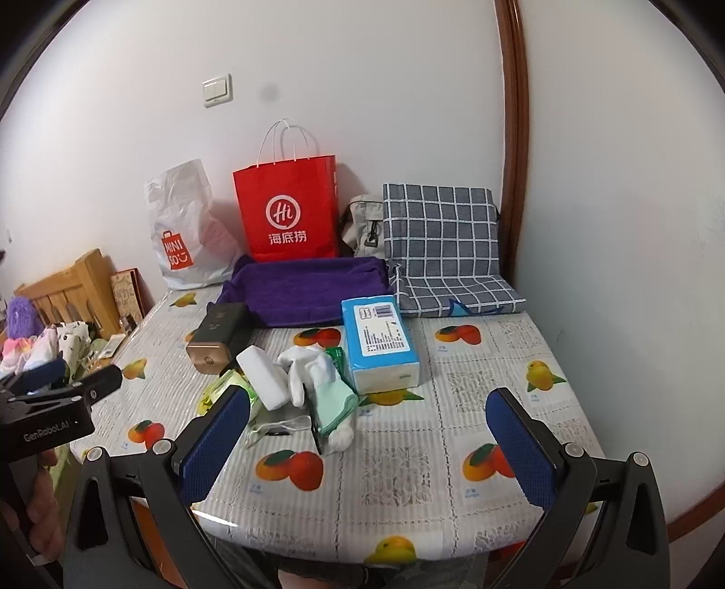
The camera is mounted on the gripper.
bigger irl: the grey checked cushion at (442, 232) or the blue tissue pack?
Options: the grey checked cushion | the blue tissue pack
the grey checked cushion
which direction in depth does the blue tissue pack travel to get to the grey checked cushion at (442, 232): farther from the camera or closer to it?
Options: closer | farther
farther
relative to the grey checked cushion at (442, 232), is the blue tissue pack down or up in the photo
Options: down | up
down
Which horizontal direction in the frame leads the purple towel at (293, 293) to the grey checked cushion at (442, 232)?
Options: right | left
right
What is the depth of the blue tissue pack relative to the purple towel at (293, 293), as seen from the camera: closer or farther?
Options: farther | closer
closer
